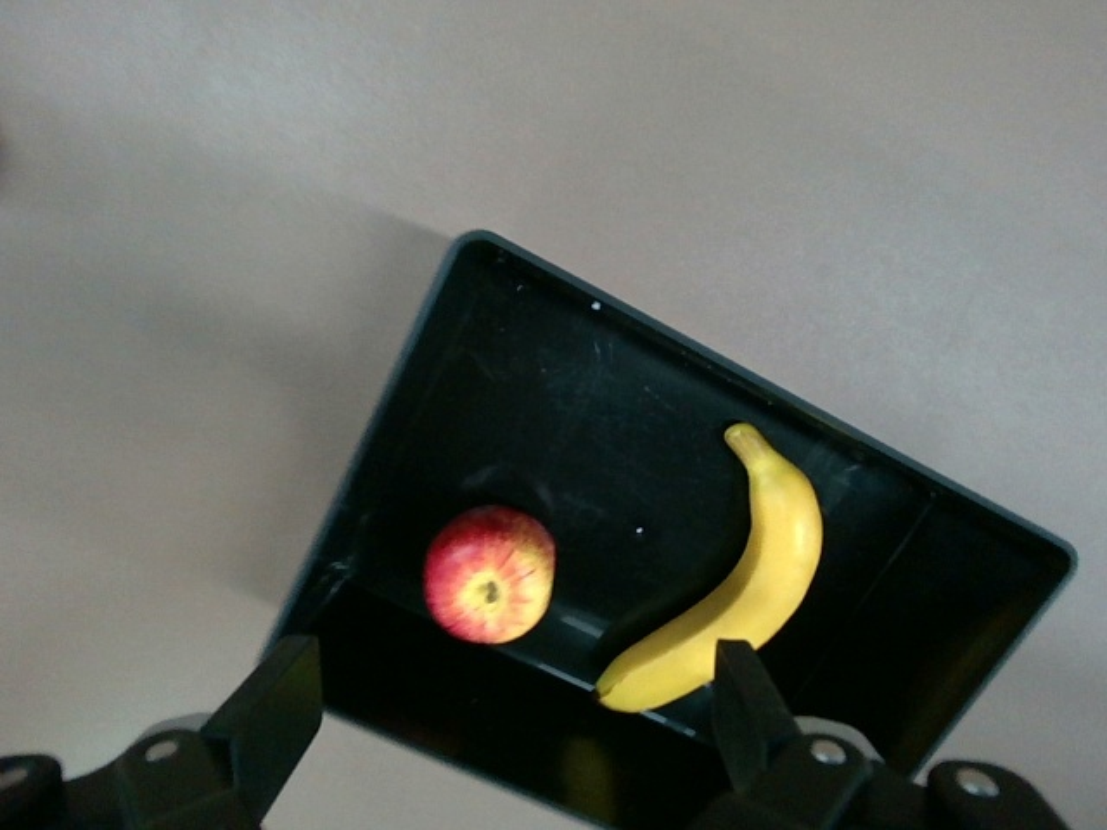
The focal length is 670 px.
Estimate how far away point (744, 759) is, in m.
0.125
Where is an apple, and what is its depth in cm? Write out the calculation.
Pixel: (488, 576)
Edge pixels: (483, 644), (494, 504)
Size in the image = √((494 - 483)² + (644 - 504)²) = 140 px
True size ≈ 7.5 cm
Distance = focal length · true size / size in the image = 670 · 7.5 / 140 = 35.9 cm
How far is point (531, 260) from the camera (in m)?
0.273
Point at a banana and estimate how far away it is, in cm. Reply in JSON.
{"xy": [761, 561], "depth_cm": 37.4}
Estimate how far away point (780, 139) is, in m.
0.357
